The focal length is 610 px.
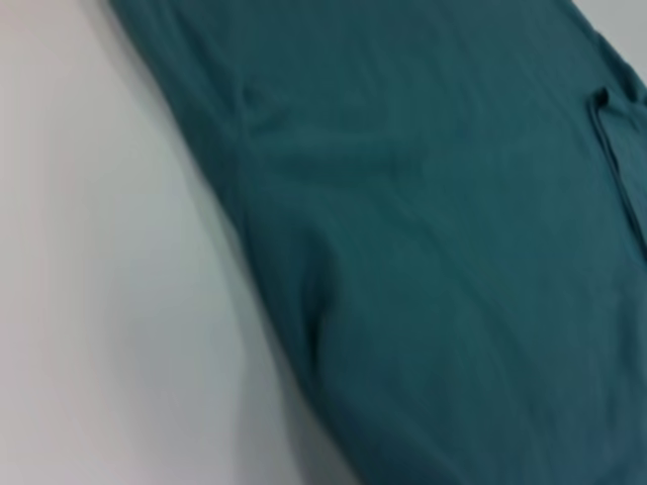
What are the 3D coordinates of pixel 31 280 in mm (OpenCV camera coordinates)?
(-89, 11, 195)

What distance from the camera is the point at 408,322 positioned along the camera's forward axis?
0.873ft

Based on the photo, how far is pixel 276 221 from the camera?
0.252 m

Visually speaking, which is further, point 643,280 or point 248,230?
point 643,280

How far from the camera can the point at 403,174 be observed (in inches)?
12.61

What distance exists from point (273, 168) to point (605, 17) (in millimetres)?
561

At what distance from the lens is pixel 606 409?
12.24 inches

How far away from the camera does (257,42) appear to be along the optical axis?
0.304m

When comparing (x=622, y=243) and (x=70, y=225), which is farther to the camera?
(x=622, y=243)

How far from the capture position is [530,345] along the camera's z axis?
301 millimetres

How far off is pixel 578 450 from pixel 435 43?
265 millimetres

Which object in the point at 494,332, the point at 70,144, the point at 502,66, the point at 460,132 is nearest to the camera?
the point at 70,144

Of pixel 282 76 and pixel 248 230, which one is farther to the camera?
pixel 282 76

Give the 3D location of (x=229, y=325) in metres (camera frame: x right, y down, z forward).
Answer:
(-0.032, 0.029, 0.224)

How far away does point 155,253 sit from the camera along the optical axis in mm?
222

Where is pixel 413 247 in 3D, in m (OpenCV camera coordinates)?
(0.047, 0.000, 0.296)

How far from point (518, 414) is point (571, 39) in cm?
39.4

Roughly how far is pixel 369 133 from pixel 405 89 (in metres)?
0.062

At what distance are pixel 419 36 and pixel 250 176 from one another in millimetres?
209

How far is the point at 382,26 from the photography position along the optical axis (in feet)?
1.270

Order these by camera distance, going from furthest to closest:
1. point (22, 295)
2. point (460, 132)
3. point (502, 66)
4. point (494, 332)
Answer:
point (502, 66), point (460, 132), point (494, 332), point (22, 295)

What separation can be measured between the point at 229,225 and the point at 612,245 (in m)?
0.270

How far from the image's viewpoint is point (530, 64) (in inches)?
18.84
